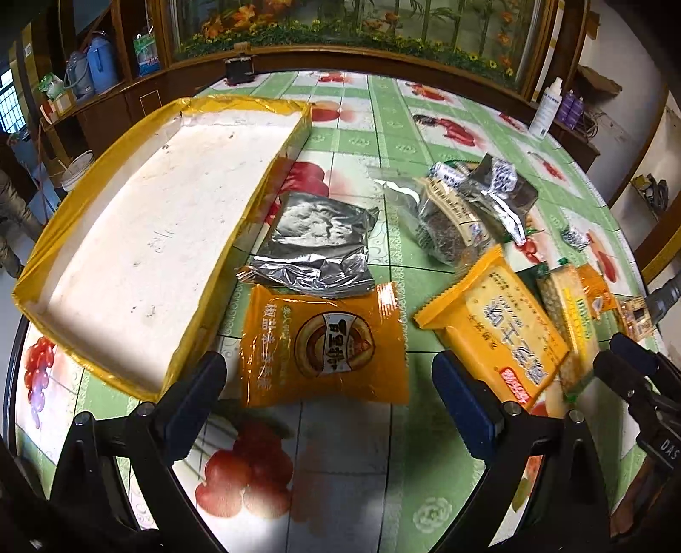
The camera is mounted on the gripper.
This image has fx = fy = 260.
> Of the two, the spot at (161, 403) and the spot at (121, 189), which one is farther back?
spot at (121, 189)
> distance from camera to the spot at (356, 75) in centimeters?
41.6
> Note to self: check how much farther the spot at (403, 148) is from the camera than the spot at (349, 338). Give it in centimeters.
13.2
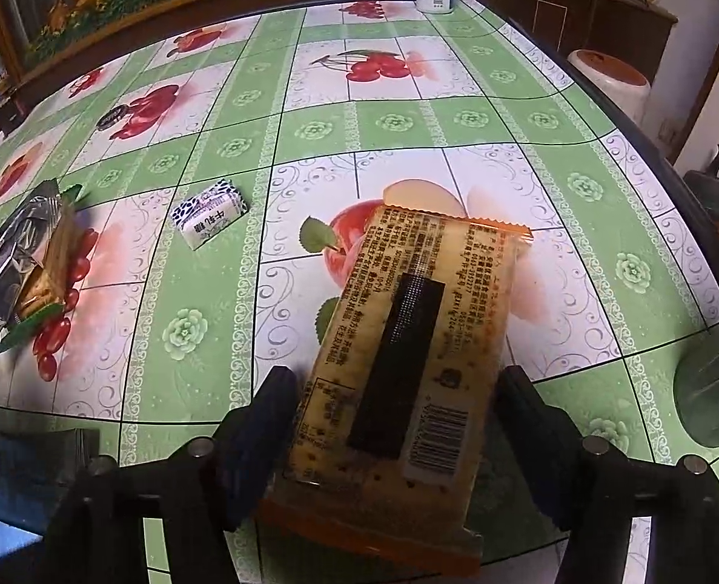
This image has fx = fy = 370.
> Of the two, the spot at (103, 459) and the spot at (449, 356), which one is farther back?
spot at (449, 356)
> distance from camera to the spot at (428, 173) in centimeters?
18.1
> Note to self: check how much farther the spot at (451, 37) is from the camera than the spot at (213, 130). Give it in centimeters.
6.9
